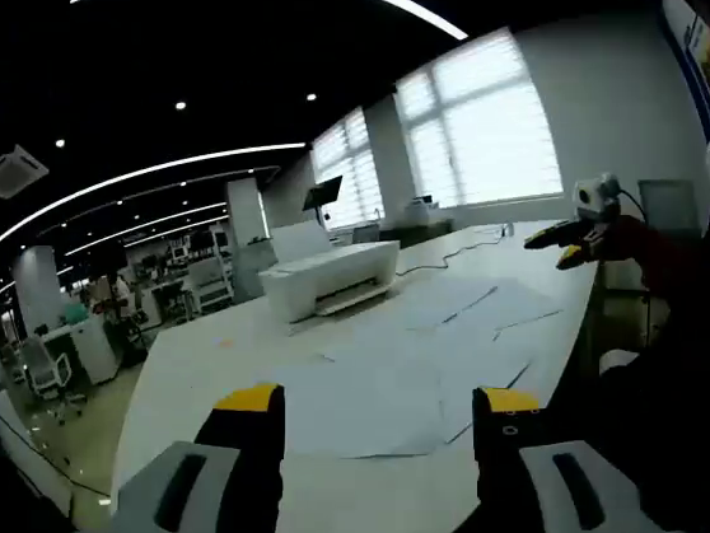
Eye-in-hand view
1. So how much further back is the spot at (449, 55) than the spot at (237, 341), then? Use inches. A rough figure will do.
58 inches.
2. The spot at (229, 337) is further than the papers at (431, 342) by how much? Use inches. A rough figure will do.
10 inches.
3. Give me the depth of the spot at (531, 356). Use inches. A rough figure will do.
12 inches.
4. Which of the spot at (253, 375) or the spot at (311, 234) is the shorter distance from the camera?
The spot at (253, 375).
5. The papers at (431, 342) from the spot at (449, 55), distance? Use inches. A rough figure will do.
123 inches.
6. Is the separation between the spot at (293, 350) and the camera under 29 inches? Write 1 for yes and 0 for no.
1
